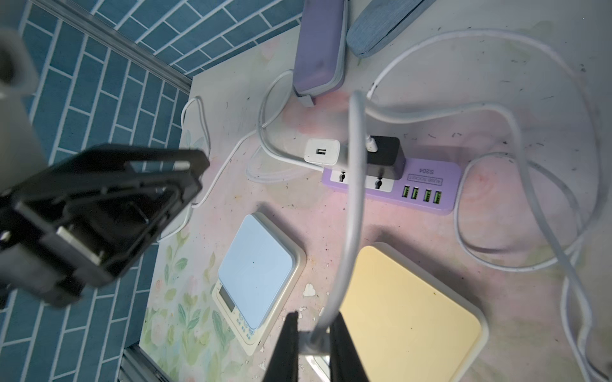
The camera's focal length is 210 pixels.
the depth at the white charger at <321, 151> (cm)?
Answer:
Roughly 23.5 centimetres.
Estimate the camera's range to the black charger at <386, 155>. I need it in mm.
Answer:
That's 212 millimetres.
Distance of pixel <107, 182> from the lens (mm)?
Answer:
I'd say 121 millimetres.
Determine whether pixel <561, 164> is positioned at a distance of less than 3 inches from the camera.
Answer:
No
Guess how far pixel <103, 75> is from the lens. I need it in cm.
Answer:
Somewhere near 51.2 centimetres.
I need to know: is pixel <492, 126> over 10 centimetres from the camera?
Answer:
Yes
